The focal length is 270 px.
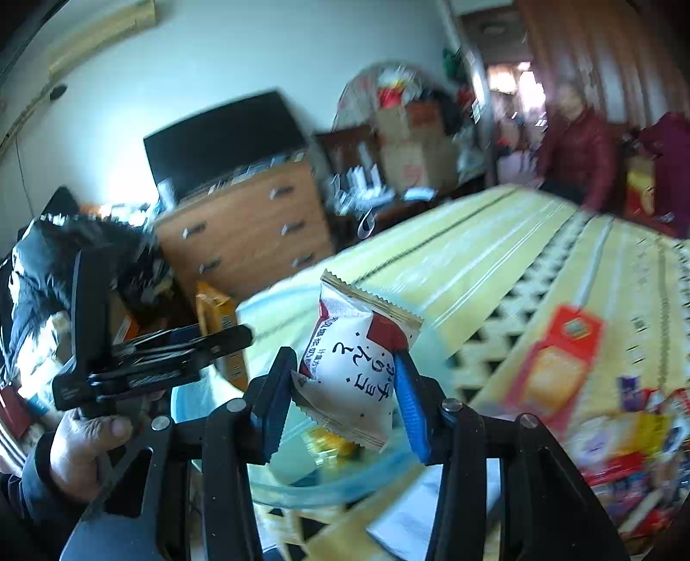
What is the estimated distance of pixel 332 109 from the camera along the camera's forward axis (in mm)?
1543

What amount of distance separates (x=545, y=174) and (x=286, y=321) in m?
1.65

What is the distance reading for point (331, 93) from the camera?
58.91 inches

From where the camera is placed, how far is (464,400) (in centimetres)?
34.6

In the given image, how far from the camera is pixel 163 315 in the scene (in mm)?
1004

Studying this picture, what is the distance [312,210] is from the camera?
50.81 inches

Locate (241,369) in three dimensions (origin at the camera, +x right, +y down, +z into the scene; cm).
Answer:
(-9.3, 8.0, 21.7)

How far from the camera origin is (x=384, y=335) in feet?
0.38

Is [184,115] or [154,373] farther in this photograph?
[184,115]

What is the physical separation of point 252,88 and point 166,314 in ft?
4.57

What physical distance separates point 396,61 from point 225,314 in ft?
7.71

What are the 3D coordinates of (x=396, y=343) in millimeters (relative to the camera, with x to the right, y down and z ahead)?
(23, 28, 115)

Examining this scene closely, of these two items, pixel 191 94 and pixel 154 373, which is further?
pixel 191 94

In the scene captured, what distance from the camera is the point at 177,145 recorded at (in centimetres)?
104.2

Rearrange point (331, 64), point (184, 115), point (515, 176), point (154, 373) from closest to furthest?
point (154, 373)
point (184, 115)
point (331, 64)
point (515, 176)

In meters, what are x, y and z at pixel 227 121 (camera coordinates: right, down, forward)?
(-0.640, -0.874, 1.159)

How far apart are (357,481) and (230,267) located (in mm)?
1163

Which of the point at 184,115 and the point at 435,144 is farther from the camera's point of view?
the point at 435,144

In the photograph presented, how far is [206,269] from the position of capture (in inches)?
44.00

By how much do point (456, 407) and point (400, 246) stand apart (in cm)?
71.9

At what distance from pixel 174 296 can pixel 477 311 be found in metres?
1.25

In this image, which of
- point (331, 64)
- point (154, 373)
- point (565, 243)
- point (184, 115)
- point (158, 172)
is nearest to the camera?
point (154, 373)

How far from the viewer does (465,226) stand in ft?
2.64
